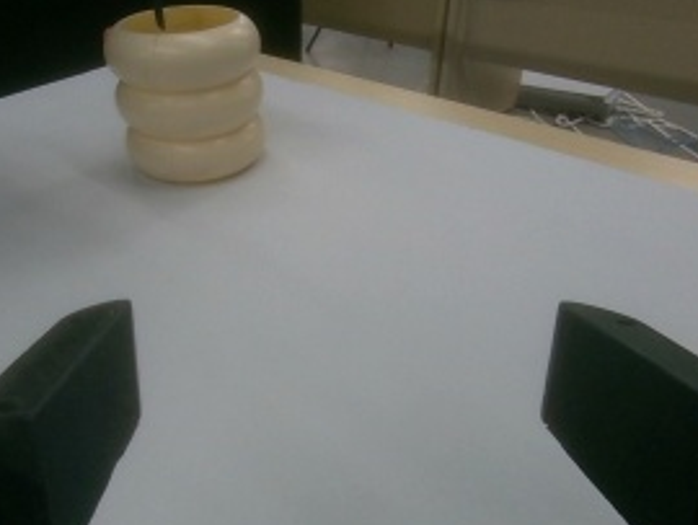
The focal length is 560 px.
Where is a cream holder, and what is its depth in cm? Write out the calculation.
Location: (187, 91)
Edges: (117, 98), (259, 90)
Size in the image = sqrt((259 - 117)^2 + (98 - 90)^2) = 142 px
Physical size: about 9.5 cm
Distance from the camera = focal length * physical size / size in the image = 560 * 9.5 / 142 = 37.5 cm
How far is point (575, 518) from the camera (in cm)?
19.4
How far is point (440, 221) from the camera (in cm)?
34.7
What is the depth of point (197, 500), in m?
0.205
